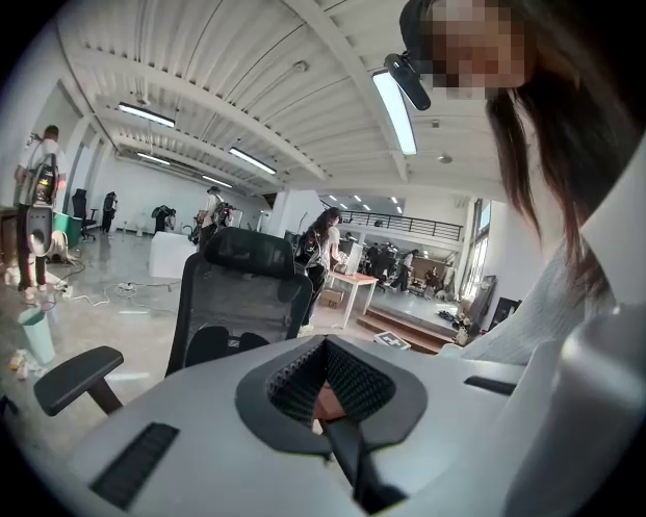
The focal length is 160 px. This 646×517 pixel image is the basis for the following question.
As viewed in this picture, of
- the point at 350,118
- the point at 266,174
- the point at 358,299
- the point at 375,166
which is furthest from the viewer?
the point at 266,174

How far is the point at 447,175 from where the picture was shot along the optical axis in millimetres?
2237

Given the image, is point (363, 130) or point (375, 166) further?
point (375, 166)

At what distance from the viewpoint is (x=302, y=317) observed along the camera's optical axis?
0.606 meters

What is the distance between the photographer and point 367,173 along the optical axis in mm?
3213

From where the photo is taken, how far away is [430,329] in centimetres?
234.7

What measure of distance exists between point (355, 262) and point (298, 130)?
8.245 ft

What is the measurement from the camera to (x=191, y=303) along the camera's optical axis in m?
0.465

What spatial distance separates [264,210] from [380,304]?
4889 millimetres

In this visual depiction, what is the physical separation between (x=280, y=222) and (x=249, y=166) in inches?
75.50

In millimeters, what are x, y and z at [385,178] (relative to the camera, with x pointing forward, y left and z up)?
(2985, -1315, 1697)

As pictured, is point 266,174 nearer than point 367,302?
No

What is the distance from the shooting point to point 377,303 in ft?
10.272

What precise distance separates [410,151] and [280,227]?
4.023 m

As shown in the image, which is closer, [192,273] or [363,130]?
[192,273]

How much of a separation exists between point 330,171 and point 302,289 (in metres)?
3.741

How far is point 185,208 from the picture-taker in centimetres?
440.5

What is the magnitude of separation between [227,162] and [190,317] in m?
5.306

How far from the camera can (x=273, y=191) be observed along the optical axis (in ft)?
16.468

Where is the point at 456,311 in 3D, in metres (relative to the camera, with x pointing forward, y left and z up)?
(3.475, -3.704, -1.477)

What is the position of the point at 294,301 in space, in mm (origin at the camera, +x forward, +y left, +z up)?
(620, 114, -174)

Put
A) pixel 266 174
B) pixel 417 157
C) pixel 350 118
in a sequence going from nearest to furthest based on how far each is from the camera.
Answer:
1. pixel 350 118
2. pixel 417 157
3. pixel 266 174

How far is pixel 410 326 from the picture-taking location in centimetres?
230.5
